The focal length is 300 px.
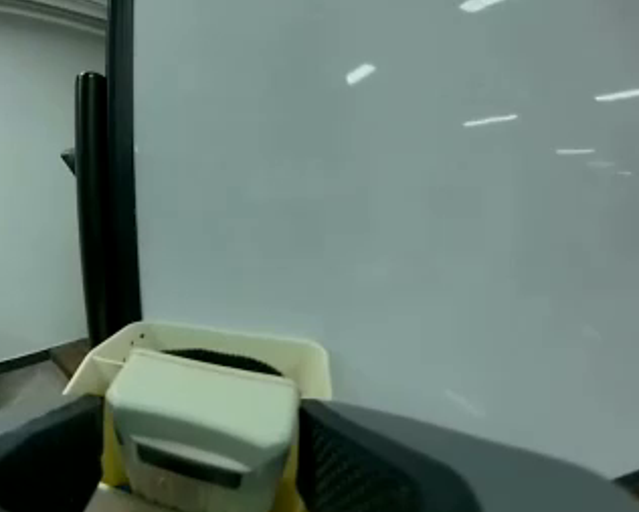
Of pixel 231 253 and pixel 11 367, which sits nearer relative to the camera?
pixel 231 253

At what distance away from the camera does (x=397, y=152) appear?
0.525 feet

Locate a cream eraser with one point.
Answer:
(201, 432)

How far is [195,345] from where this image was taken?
6.36 inches

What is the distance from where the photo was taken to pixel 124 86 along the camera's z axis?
145mm

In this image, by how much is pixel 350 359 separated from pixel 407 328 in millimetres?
35

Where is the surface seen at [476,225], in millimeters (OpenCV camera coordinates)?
(84, -15, 168)

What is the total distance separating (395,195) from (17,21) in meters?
2.70

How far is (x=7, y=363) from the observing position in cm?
121.6

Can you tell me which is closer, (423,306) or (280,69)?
(280,69)

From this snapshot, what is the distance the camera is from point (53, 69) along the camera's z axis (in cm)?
138.9

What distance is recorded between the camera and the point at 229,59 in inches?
5.79

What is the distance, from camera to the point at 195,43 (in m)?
0.14

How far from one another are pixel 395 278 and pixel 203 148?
0.409 feet

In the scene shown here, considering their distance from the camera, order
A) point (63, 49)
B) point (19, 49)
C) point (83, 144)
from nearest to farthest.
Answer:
point (83, 144)
point (19, 49)
point (63, 49)

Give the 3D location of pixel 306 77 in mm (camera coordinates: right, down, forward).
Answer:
(-2, -93, 151)

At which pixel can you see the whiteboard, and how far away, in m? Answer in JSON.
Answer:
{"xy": [460, 138], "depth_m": 0.161}

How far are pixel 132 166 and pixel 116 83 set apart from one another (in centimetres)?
5.7

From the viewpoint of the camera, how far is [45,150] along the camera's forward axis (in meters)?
1.43
